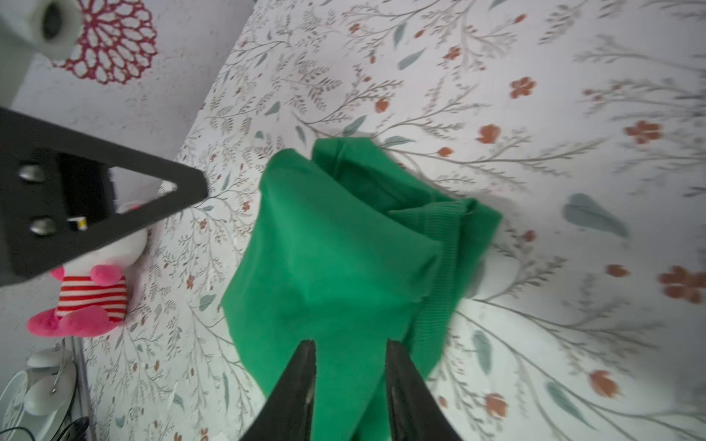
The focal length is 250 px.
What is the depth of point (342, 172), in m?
0.236
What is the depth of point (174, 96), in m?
0.488
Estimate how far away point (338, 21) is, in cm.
32.3
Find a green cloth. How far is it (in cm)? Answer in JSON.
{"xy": [366, 248], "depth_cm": 14.3}
